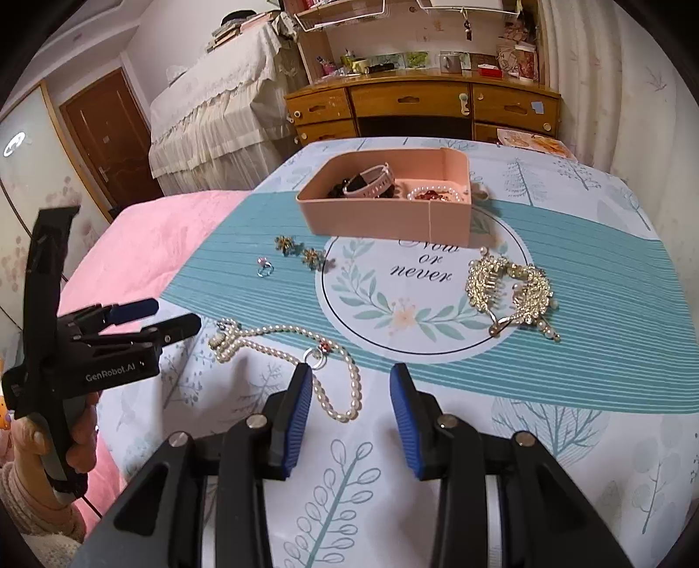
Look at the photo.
- The spot at (x=186, y=289): less than 0.18 m from camera? Answer yes or no.
- no
- How far is the spot at (x=570, y=271) from me, looking through this camera (m)? A rough figure will do.
- 0.19 m
- The spot at (x=143, y=315) and the spot at (x=262, y=255): distance (m)? A rough figure will do.
- 0.15 m
- Distance between the spot at (x=570, y=271) and the spot at (x=434, y=252) please
In m, please. A rough figure will do.
- 0.14 m
- How far back from the lens is the spot at (x=356, y=254) (m)? A rough figure will do.
- 0.26 m
